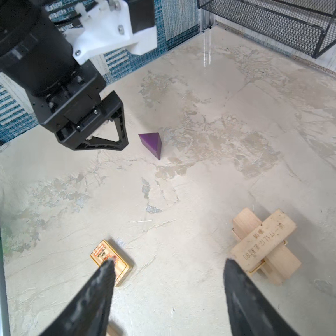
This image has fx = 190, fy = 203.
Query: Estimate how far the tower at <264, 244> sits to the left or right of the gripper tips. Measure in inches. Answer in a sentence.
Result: The left-right offset of the tower at <264, 244> with respect to the end effector is 4 in to the right.
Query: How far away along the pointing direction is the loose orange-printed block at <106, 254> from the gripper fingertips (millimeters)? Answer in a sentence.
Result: The forward distance from the fingertips along the approach axis to the loose orange-printed block at <106, 254> is 132 mm.
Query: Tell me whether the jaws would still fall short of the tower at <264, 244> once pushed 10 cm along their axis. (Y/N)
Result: N
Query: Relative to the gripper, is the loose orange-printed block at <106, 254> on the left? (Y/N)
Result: Y
